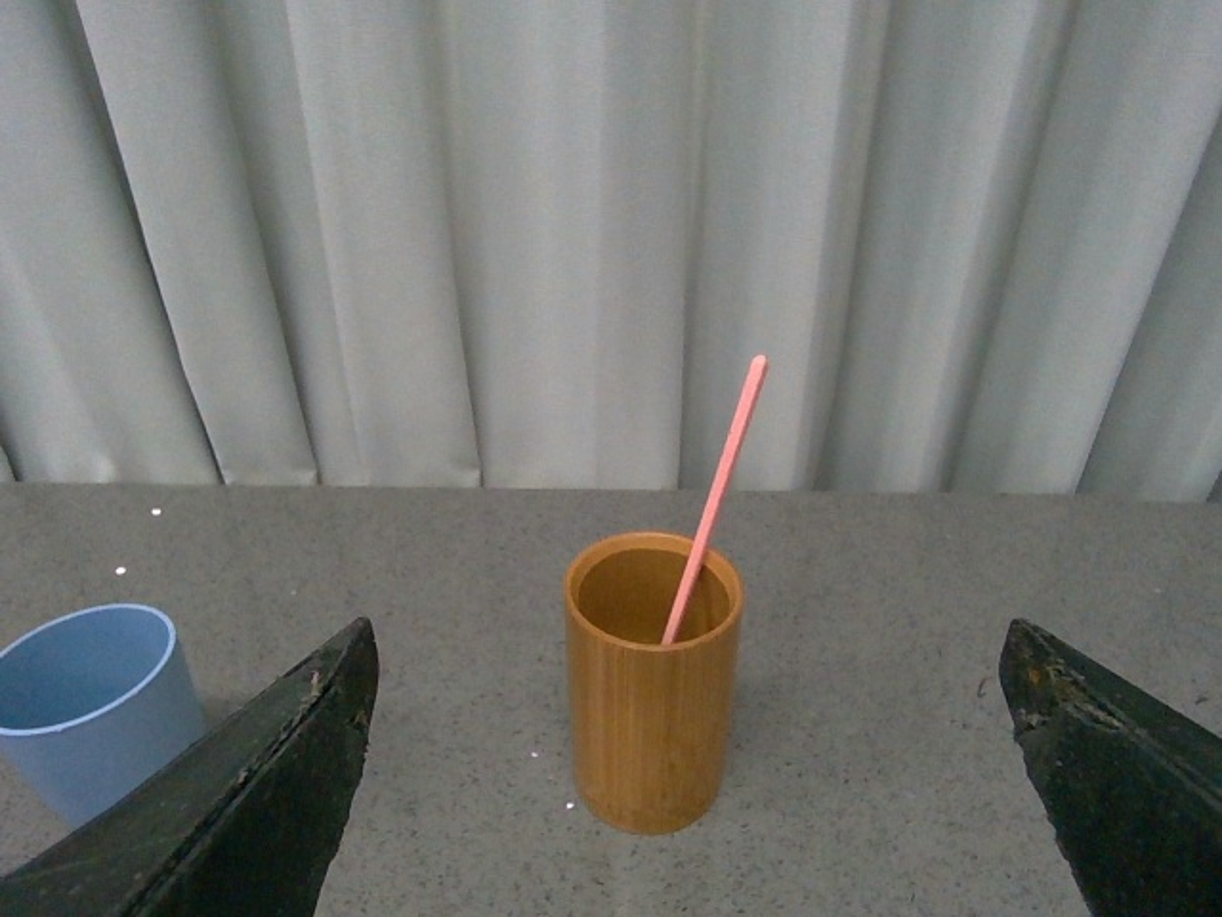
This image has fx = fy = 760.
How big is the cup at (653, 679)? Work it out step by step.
Physical span: about 14.9 cm
Edge pixels: (653, 533), (653, 833)
Span in the image = 833 - 533 = 300 px
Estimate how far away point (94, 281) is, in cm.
56.5
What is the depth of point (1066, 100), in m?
0.551
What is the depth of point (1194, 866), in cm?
7.0
